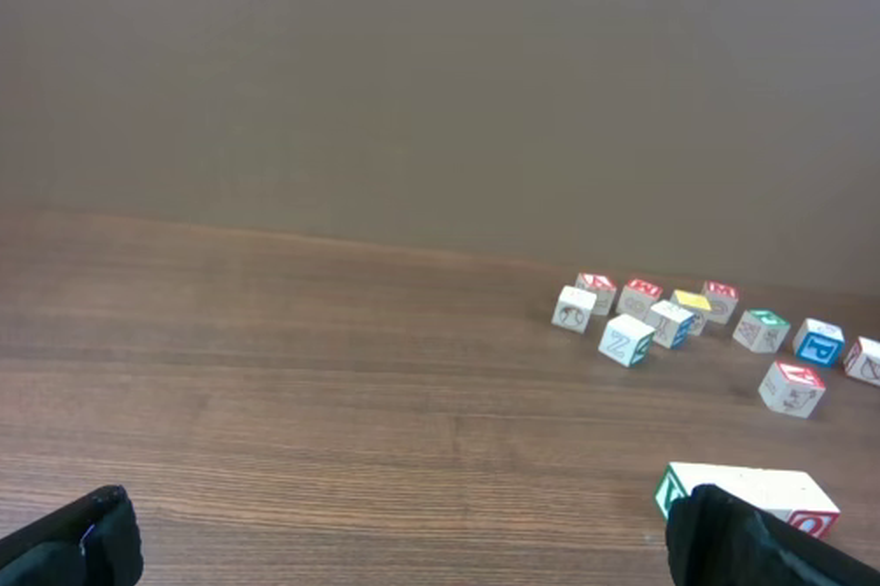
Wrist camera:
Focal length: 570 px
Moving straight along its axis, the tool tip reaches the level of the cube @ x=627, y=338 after 34 centimeters.
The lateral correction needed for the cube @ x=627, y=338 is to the right.
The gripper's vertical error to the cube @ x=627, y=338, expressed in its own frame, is 15 centimeters down.
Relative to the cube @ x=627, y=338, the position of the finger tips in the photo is lower.
